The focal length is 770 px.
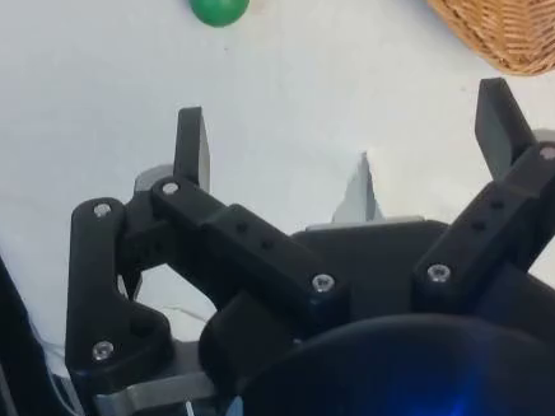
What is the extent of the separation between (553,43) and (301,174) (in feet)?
0.82

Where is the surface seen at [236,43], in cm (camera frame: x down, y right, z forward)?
(-13.1, -3.3, 61.6)

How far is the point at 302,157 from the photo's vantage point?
70.6cm

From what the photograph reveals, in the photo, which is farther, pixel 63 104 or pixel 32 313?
pixel 32 313

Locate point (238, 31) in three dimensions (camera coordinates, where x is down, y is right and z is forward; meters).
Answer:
(-0.139, -0.031, 0.609)

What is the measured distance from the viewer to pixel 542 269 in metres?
0.82

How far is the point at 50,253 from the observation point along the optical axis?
800mm

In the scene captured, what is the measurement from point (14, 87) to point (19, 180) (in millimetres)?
111

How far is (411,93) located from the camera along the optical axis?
65.5cm

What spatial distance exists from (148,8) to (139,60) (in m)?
0.05

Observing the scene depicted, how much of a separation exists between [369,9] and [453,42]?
75 millimetres

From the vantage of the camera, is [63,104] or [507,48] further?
[63,104]

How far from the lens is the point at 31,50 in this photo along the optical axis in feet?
2.03

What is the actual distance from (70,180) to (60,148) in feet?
0.13

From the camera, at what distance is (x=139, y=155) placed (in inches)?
27.66

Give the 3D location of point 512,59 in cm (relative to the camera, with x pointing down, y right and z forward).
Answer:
(-10.6, 16.7, 56.3)

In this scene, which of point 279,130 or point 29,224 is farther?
point 29,224

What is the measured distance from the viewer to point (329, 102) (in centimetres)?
66.1

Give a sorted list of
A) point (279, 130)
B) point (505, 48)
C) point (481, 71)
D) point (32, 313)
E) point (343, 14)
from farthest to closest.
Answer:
point (32, 313) > point (279, 130) > point (481, 71) > point (343, 14) > point (505, 48)

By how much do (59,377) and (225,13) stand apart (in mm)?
621

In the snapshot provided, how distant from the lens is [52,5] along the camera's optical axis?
1.935ft

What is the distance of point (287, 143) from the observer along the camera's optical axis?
69.3 cm

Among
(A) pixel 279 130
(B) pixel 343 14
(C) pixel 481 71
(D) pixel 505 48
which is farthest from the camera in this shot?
(A) pixel 279 130
